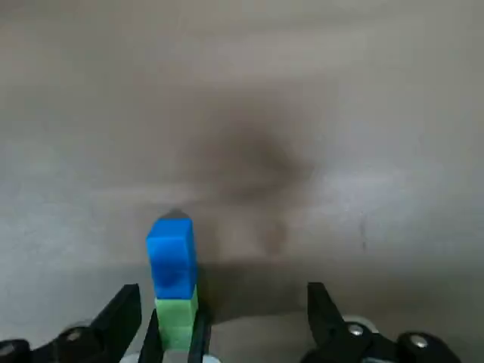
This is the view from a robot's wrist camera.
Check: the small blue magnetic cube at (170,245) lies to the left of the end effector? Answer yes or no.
Yes
